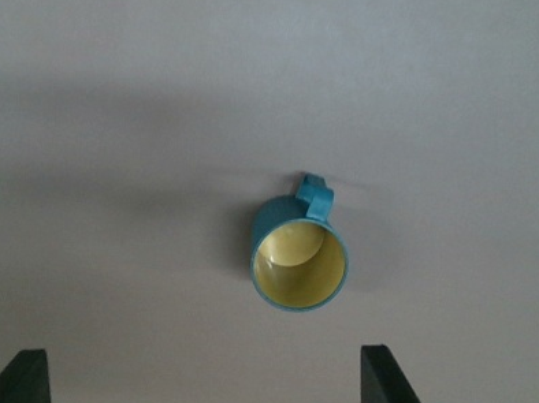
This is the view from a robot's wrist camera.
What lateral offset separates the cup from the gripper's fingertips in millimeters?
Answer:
right: 71
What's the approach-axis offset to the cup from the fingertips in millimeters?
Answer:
364
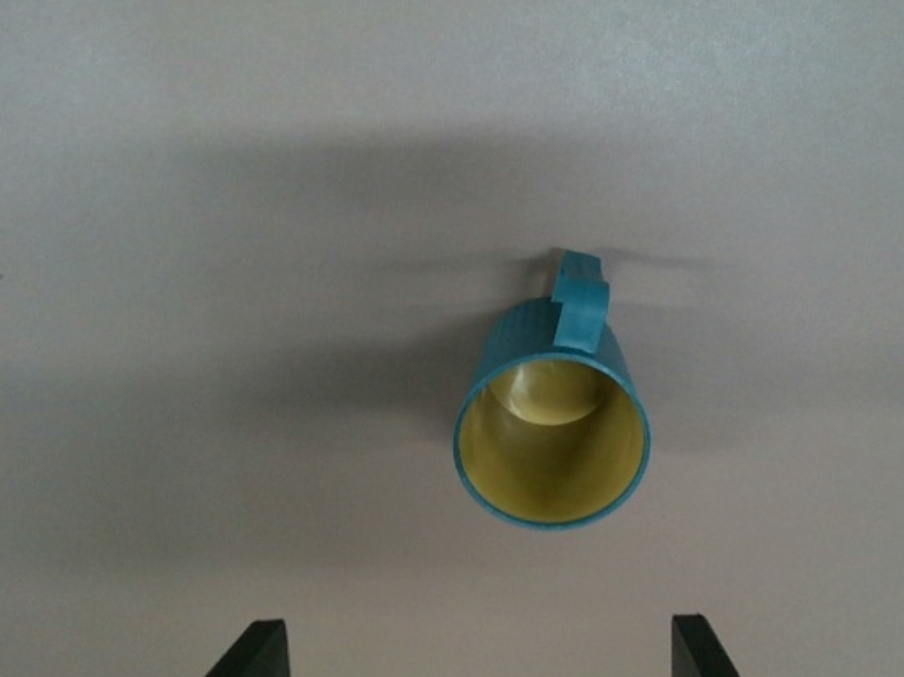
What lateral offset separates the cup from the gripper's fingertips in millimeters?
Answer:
right: 26
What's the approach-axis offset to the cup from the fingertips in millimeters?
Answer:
205
